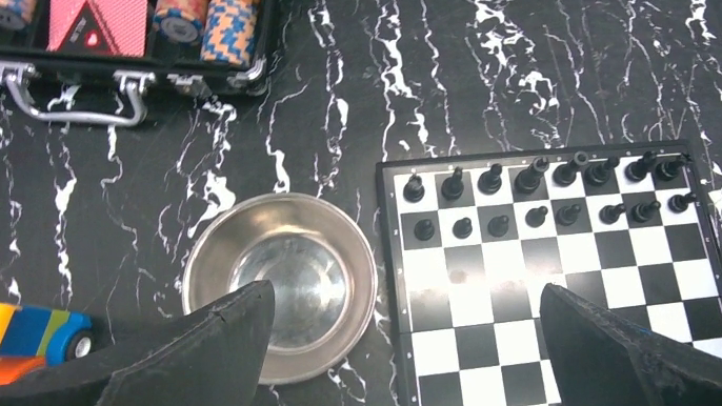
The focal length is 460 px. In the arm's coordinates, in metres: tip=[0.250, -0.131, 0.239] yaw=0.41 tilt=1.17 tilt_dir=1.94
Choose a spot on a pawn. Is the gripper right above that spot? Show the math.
Pawn: at (679, 201)
Going straight down, the gripper lands at: (383, 341)
Error right in the image ~ 0.248 m
Error up in the image ~ 0.116 m
Image right, in the arm's axes = (cos(yaw), sin(yaw)) = (cos(0.41), sin(0.41)) = (0.917, 0.399)
Image up, in the arm's axes = (-sin(yaw), cos(yaw)) = (-0.399, 0.917)
Move = error right * image right + error up * image up = 0.248 * (0.917, 0.399) + 0.116 * (-0.399, 0.917) = (0.181, 0.205) m
Goal = tip + move = (0.250, -0.131) + (0.181, 0.205) = (0.431, 0.074) m
Distance to move = sqrt(0.181**2 + 0.205**2) = 0.273 m
Lined up (within 0.02 m)? 0.273 >= 0.02, so no
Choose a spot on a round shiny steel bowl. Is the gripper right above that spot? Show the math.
Round shiny steel bowl: at (285, 240)
Going straight down, the gripper lands at: (383, 341)
Error right in the image ~ -0.081 m
Error up in the image ~ 0.080 m
Image right, in the arm's axes = (cos(yaw), sin(yaw)) = (cos(0.41), sin(0.41)) = (0.917, 0.399)
Image up, in the arm's axes = (-sin(yaw), cos(yaw)) = (-0.399, 0.917)
Move = error right * image right + error up * image up = -0.081 * (0.917, 0.399) + 0.080 * (-0.399, 0.917) = (-0.106, 0.041) m
Goal = tip + move = (0.250, -0.131) + (-0.106, 0.041) = (0.144, -0.090) m
Distance to move = sqrt((-0.106)**2 + 0.041**2) = 0.114 m
Lined up (within 0.02 m)? 0.114 >= 0.02, so no
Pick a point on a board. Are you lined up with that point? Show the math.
Board: at (642, 266)
Going straight down, the gripper lands at: (383, 341)
Error right in the image ~ 0.210 m
Error up in the image ~ 0.060 m
Image right, in the arm's axes = (cos(yaw), sin(yaw)) = (cos(0.41), sin(0.41)) = (0.917, 0.399)
Image up, in the arm's axes = (-sin(yaw), cos(yaw)) = (-0.399, 0.917)
Move = error right * image right + error up * image up = 0.210 * (0.917, 0.399) + 0.060 * (-0.399, 0.917) = (0.169, 0.139) m
Goal = tip + move = (0.250, -0.131) + (0.169, 0.139) = (0.419, 0.008) m
Distance to move = sqrt(0.169**2 + 0.139**2) = 0.219 m
Lined up (within 0.02 m)? 0.219 >= 0.02, so no
